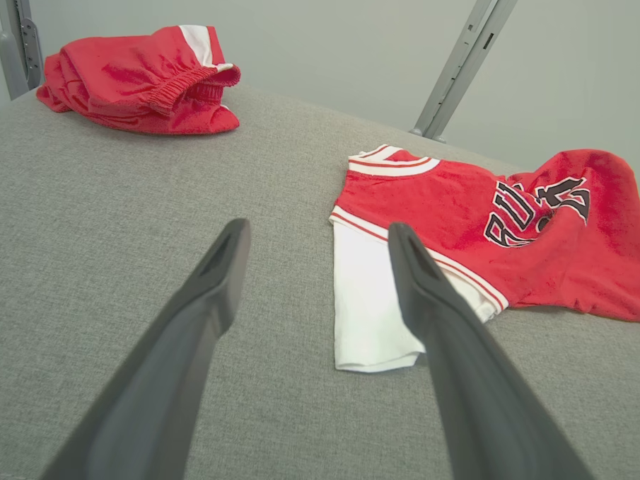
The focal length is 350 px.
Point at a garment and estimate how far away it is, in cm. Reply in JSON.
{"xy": [143, 82], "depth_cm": 30.3}
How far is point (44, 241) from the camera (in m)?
0.226
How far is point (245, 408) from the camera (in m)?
0.195
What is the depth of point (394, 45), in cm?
79.3
